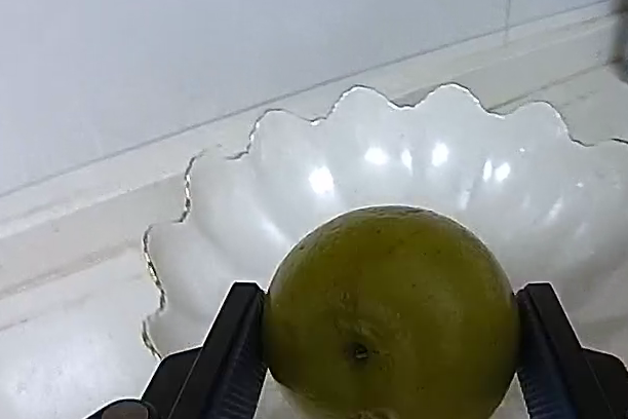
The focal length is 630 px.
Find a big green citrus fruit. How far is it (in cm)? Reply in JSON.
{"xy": [393, 330], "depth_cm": 9.7}
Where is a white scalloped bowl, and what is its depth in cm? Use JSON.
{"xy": [501, 158], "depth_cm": 40.7}
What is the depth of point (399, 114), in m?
0.42
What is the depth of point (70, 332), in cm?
33.1
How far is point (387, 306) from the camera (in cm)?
9.8
